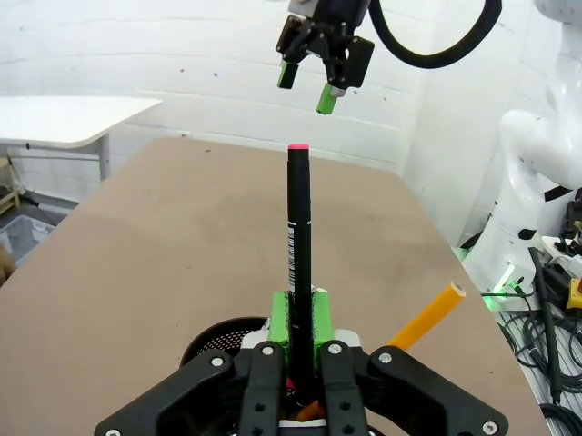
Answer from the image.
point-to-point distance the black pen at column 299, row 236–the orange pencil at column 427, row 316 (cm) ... 6.0
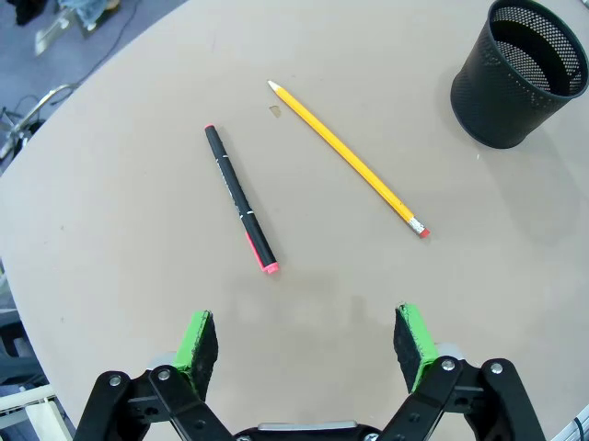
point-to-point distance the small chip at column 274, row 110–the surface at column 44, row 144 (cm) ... 28.2
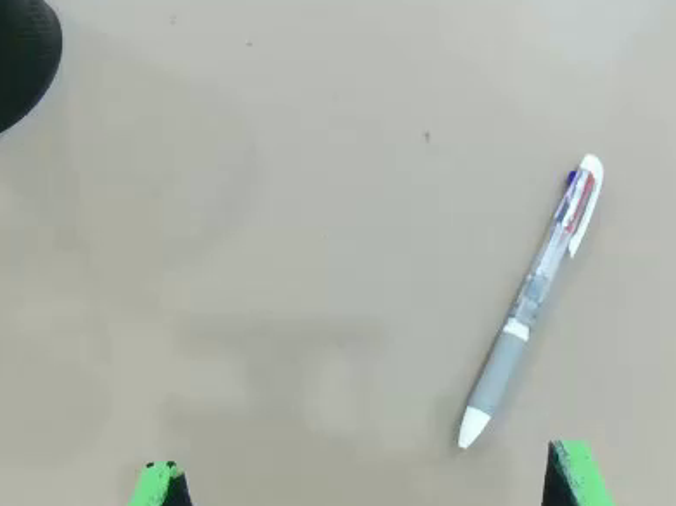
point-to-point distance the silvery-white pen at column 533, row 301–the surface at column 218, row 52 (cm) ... 17.4
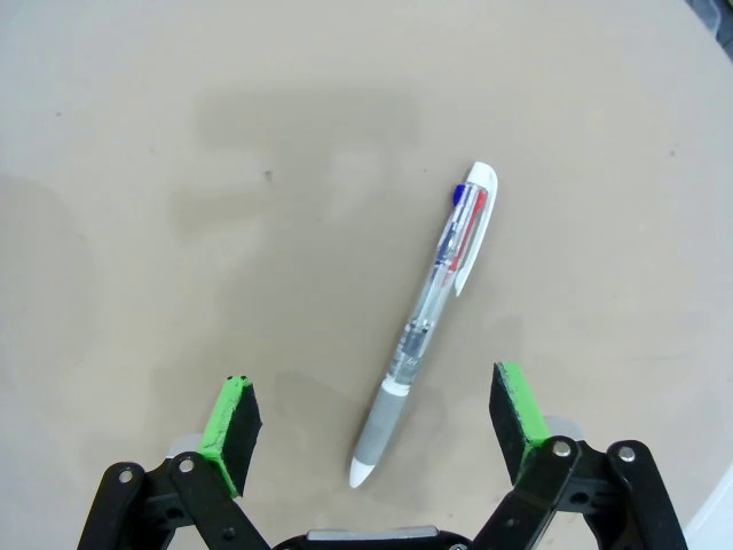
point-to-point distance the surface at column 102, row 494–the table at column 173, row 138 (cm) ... 11.3
